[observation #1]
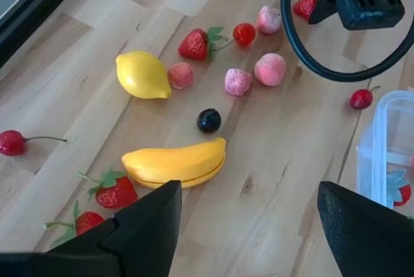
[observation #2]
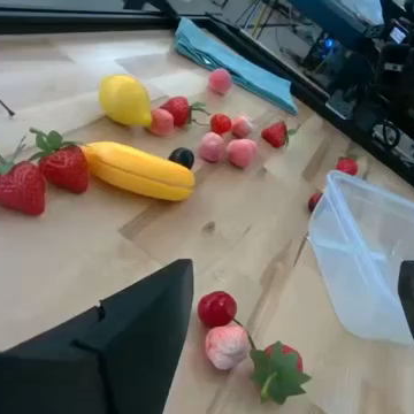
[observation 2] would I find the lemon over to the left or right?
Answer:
Left.
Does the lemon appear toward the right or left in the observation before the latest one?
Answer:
Left.
